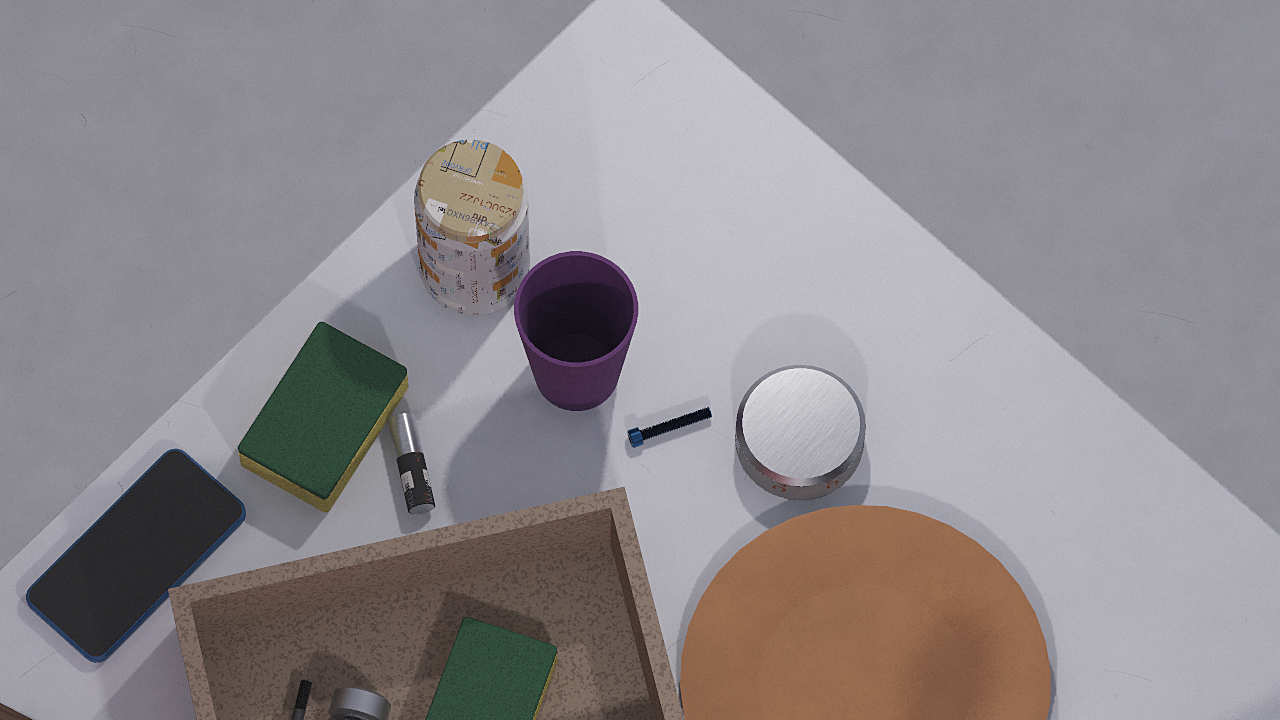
Find the distance between the sponge near 323,416 and the camera. Round it. Use a full sentence. The sponge near 323,416 appears at a camera distance of 12 feet.
How far is the battery near 411,463 from me, looking through this camera? Round it. Use a full sentence. The distance between the lens and the battery near 411,463 is 12 feet.
Depth estimate for the bolt near 666,426, please. Round it. Use a full sentence. Seen from the camera, the bolt near 666,426 lies at a depth of 13 feet.
How far does the camera sit from the jar near 472,227? Round it. Use a full sentence. Looking through the camera, the jar near 472,227 is about 12 feet away.
I'd like the distance from the camera to the spot at pixel 1100,634. Round it. Use a full sentence. The z-distance from the camera to the spot at pixel 1100,634 is 12 feet.
Less than 6.6 feet from the camera: is that where the spot at pixel 15,692 is? no
Say the depth of the spot at pixel 753,458. Round it. Use a full sentence. In camera coordinates, the spot at pixel 753,458 has a depth of 12 feet.
I want to know how far the spot at pixel 474,575 is from the camera. Round it. Use a full sentence. From the look of it, the spot at pixel 474,575 is 12 feet from the camera.
